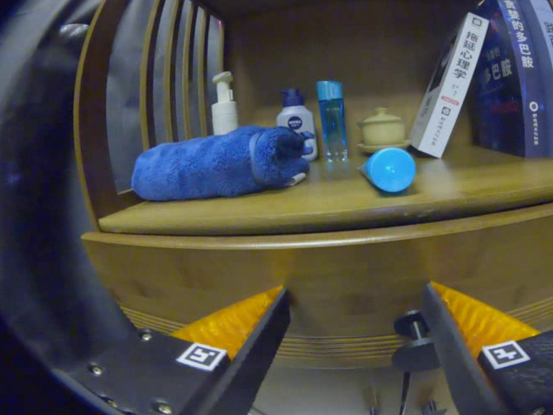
The distance between the lens and the rolled blue towel at x=214, y=166 is 22.5 centimetres.
The depth gap between the point at x=367, y=298 and the farther white pump bottle at x=224, y=105 is 26.4 centimetres.
Measured point to point, the white pump bottle at x=224, y=105 and the lidded cup at x=383, y=128 are 25.3 centimetres apart.
The distance between the lens and the lidded cup at x=383, y=128 is 35.0 centimetres.
Measured in 3D, the distance from the wooden countertop at x=512, y=186 to the rolled blue towel at x=214, y=166 is 23.0 centimetres.
